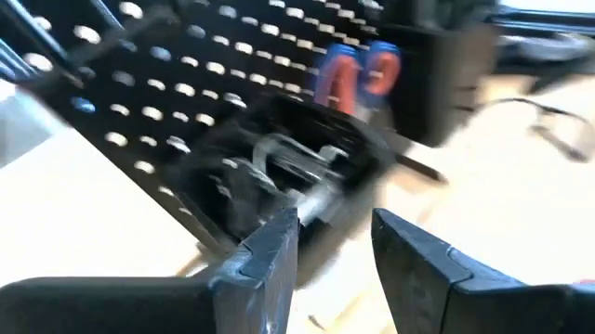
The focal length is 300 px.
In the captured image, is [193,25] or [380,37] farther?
[380,37]

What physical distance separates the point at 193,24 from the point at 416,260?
17.6 centimetres

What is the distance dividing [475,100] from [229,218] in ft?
0.853

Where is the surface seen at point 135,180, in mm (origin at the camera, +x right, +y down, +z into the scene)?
(-106, 7, 192)

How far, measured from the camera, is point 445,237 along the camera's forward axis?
0.375 metres

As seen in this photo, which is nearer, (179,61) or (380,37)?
(179,61)

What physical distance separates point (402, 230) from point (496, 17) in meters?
0.258

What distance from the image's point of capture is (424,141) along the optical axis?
30.9cm

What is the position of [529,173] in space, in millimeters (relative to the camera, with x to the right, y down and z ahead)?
(307, 4, 398)

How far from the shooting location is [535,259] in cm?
33.0

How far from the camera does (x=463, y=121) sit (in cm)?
30.4

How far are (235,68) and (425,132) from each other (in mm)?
195

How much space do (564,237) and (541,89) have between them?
10.50 inches

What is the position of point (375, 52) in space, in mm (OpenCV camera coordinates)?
(54, -86, 218)

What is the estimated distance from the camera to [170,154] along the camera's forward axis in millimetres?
200

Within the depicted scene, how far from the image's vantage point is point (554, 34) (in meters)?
0.537

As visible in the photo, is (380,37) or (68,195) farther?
(68,195)

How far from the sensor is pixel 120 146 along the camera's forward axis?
178 millimetres

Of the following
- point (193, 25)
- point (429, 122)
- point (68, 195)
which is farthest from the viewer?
point (68, 195)

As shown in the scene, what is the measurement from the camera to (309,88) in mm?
252

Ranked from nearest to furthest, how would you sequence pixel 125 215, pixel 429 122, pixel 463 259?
pixel 463 259 → pixel 429 122 → pixel 125 215

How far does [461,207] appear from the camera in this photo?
0.395 m

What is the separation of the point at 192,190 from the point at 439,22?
23.1cm
